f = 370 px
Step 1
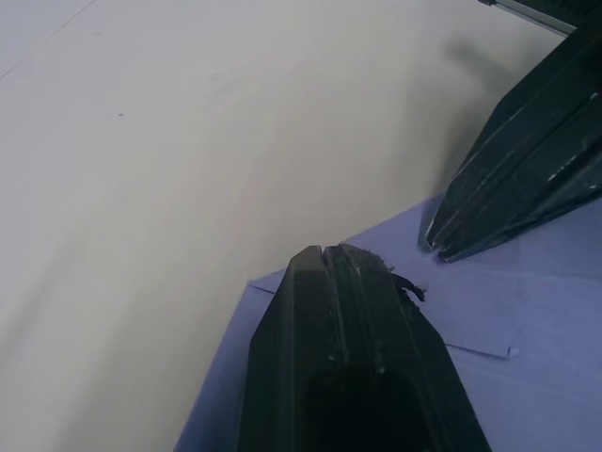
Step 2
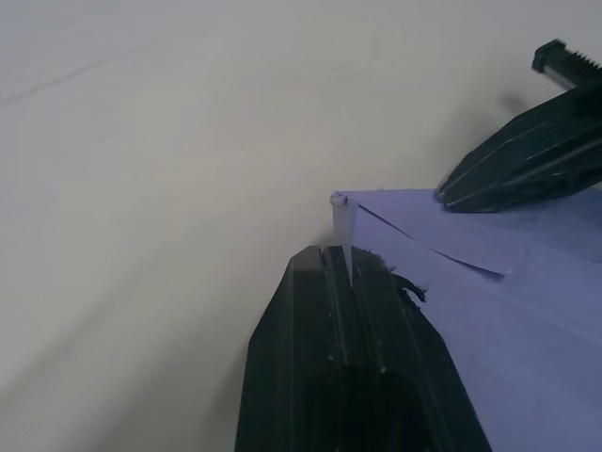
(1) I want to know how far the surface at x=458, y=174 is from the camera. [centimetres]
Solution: 12.1 centimeters.
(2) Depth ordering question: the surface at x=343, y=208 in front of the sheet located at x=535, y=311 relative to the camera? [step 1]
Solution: No.
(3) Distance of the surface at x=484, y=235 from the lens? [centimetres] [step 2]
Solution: 11.6 centimeters.
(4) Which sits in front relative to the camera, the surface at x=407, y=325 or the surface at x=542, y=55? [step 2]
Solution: The surface at x=407, y=325.
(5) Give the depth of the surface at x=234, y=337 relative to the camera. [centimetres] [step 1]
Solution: 8.4 centimeters.
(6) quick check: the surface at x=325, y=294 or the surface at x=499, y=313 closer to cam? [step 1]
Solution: The surface at x=325, y=294.
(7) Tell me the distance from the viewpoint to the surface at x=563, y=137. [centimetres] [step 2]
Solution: 11.3 centimeters.
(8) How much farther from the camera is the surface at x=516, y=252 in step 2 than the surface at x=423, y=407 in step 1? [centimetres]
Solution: 5.9 centimeters.
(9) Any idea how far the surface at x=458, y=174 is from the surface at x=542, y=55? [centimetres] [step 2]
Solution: 7.8 centimeters.
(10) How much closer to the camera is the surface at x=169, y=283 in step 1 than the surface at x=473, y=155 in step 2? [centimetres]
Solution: 2.4 centimeters.
